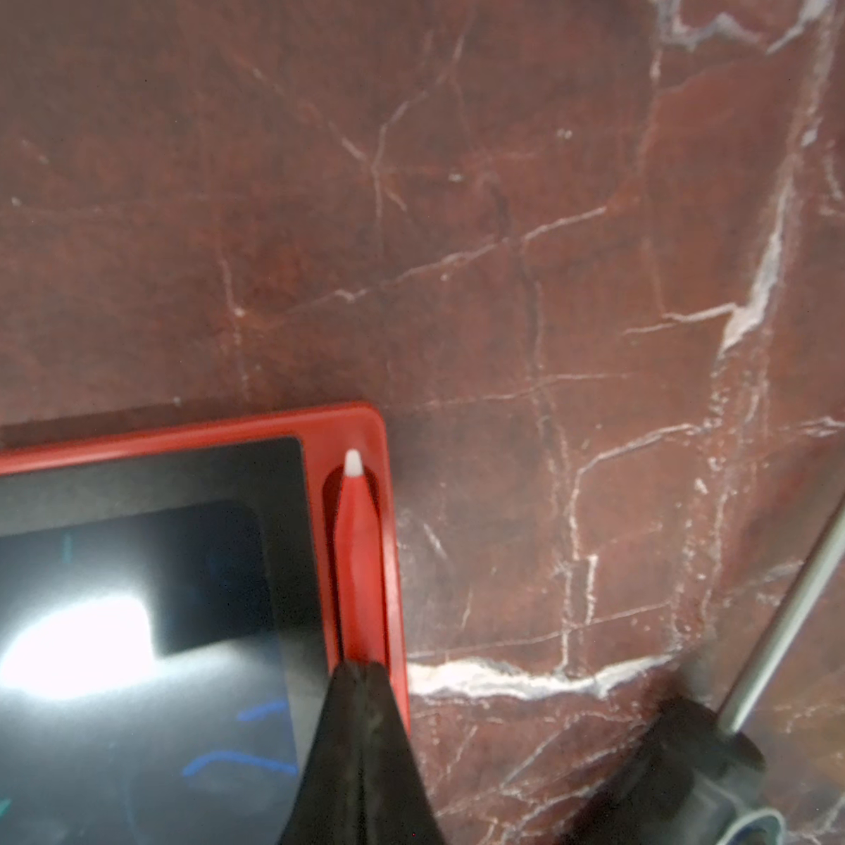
How far away from the fingertips is the red stylus at (360, 576) (m)? Number only. -> 0.024
How far away from the fingertips is the screwdriver at (684, 796) (m)? Number only. -> 0.088
